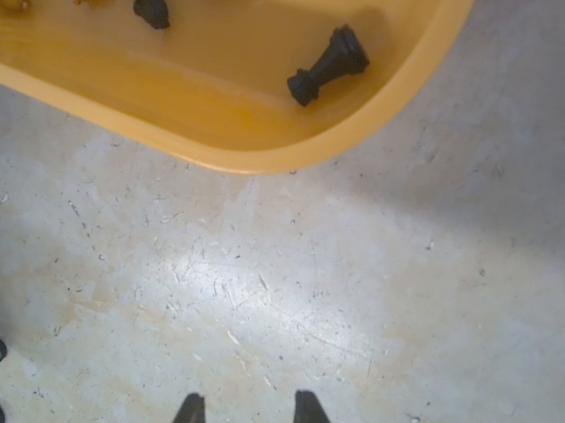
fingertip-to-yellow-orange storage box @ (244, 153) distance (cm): 5.9
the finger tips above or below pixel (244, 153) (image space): below
